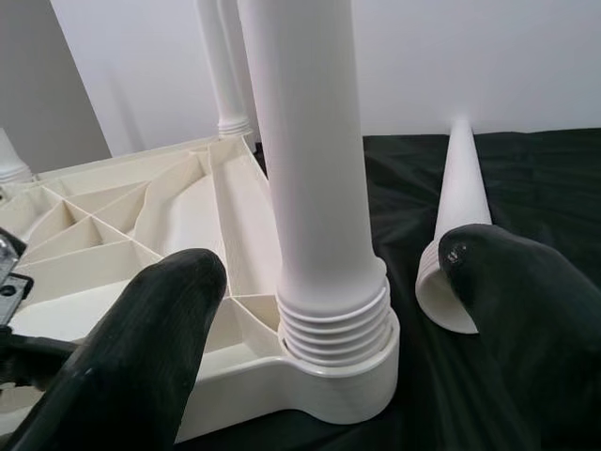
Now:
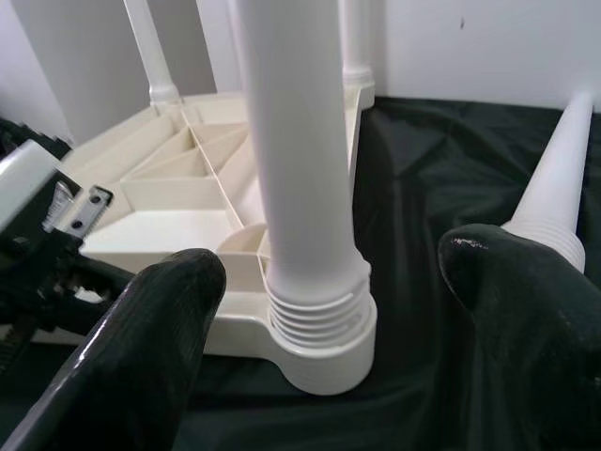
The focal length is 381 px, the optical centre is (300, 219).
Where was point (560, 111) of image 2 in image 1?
[446, 135]
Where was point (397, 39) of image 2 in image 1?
hidden
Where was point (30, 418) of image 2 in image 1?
on the gripper
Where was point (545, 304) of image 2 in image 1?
on the gripper
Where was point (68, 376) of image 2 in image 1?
on the gripper
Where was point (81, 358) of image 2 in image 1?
on the gripper
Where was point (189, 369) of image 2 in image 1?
on the gripper
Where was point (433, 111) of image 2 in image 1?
hidden
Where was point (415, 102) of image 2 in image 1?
hidden
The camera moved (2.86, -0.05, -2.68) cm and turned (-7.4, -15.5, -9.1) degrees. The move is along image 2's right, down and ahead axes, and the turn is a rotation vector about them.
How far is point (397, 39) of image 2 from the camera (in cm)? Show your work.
In image 1: hidden, so can't triangulate
Depth ≈ 49.7 cm
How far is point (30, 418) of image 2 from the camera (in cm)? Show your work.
In image 1: it moves with the camera, so can't triangulate
Depth ≈ 5.8 cm
